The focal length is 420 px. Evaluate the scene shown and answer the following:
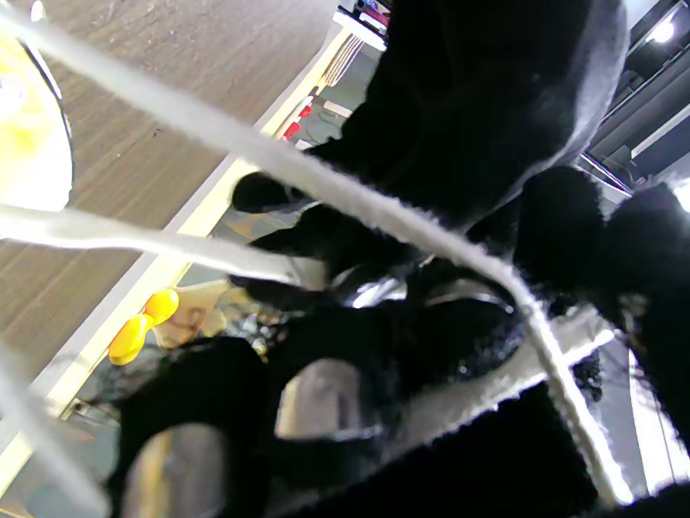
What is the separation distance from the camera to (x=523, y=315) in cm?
7.5

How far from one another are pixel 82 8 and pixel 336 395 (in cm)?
26.3

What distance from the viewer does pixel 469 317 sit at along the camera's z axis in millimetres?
73

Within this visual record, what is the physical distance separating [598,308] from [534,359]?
15 mm

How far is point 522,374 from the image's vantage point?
7.4cm

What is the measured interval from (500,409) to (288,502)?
0.127ft

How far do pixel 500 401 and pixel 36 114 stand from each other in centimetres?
18.7

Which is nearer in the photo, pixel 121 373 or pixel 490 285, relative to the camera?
pixel 490 285

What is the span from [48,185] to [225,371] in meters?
0.165

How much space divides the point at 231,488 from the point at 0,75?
6.11 inches

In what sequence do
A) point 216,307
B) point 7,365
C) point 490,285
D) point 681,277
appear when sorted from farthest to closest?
point 216,307, point 7,365, point 490,285, point 681,277

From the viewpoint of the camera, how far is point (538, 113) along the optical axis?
0.330ft

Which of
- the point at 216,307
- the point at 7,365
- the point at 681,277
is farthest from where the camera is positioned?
the point at 216,307

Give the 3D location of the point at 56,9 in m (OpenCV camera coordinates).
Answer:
(-0.137, -0.119, 0.218)

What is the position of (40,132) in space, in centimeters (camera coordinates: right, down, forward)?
(-11.5, -4.8, 17.3)

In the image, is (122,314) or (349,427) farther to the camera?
(122,314)

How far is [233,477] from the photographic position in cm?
6.3

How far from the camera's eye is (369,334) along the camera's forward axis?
7.0 centimetres

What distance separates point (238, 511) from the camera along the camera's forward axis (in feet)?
0.201

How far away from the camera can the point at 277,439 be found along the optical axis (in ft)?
0.207

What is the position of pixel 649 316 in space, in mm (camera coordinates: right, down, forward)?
(45, 8, 58)

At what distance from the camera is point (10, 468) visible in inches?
13.92

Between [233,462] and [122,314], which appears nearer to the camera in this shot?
[233,462]
